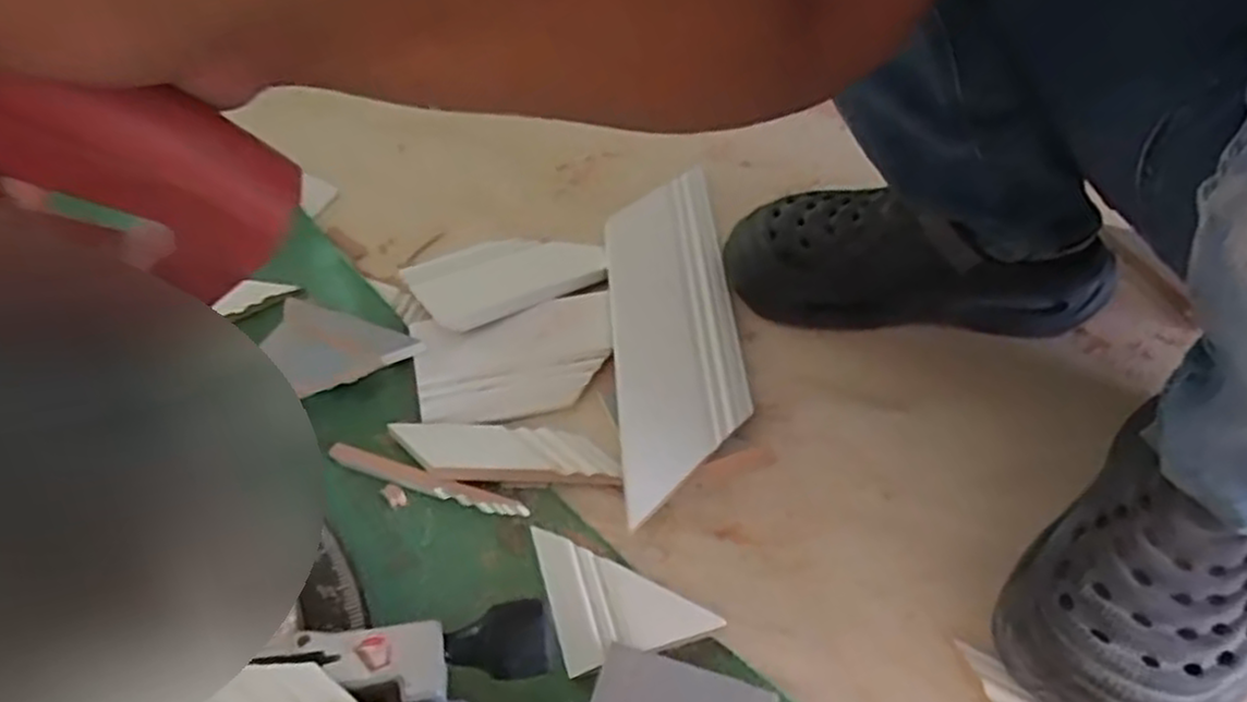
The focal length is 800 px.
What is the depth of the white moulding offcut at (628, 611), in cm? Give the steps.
Opposite edges: (564, 665), (726, 623)
True size: about 10.6 cm
Size in the image = sqrt((726 - 564)^2 + (665 - 623)^2) = 167 px
Depth = focal length * true size / size in the image = 800 * 10.6 / 167 = 50.8 cm
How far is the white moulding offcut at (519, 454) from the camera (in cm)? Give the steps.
Opposite edges: (405, 449), (611, 457)
True size: about 14.4 cm
Size in the image = sqrt((611 - 405)^2 + (457 - 449)^2) = 206 px
Depth = focal length * true size / size in the image = 800 * 14.4 / 206 = 55.9 cm
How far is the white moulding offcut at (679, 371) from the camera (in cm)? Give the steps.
Opposite edges: (699, 170), (631, 528)
True size: about 27.9 cm
Size in the image = sqrt((699 - 631)^2 + (528 - 170)^2) = 364 px
Depth = focal length * true size / size in the image = 800 * 27.9 / 364 = 61.3 cm
